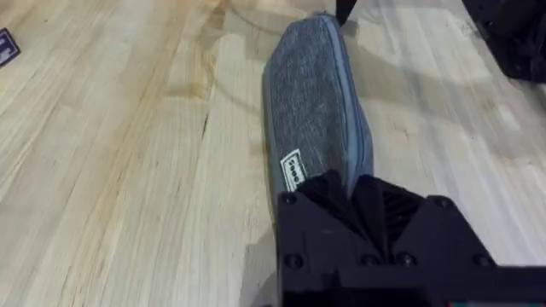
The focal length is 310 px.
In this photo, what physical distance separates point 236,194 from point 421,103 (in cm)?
24.7

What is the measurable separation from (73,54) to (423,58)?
420mm

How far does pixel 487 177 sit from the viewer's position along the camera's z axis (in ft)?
1.04

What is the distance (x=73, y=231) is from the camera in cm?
22.9

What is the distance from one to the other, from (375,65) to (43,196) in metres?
0.37

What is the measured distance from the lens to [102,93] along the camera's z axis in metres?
0.30

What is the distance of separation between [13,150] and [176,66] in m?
0.17

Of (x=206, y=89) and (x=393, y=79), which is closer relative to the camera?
(x=206, y=89)

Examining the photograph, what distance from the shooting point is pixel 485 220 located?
11.31 inches

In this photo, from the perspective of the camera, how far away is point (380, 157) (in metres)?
0.31

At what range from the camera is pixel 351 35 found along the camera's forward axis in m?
0.42

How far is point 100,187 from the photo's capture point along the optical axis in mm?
250

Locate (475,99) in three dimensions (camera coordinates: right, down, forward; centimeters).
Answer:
(25.3, -7.1, 38.3)

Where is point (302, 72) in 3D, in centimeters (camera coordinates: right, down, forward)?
(2.5, -6.6, 24.5)

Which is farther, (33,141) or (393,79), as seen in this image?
(393,79)

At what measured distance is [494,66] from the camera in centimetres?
42.9

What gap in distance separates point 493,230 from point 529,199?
6.5 cm

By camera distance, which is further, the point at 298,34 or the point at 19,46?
the point at 19,46

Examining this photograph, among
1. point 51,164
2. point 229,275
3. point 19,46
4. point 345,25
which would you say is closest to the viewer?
point 229,275

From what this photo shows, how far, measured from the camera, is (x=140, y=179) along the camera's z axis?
0.849 feet

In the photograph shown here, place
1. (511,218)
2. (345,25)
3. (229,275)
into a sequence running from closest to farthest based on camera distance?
(229,275) < (511,218) < (345,25)

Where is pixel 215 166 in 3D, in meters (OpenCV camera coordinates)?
(-0.049, 0.009, 0.276)

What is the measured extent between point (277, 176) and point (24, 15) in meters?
0.35
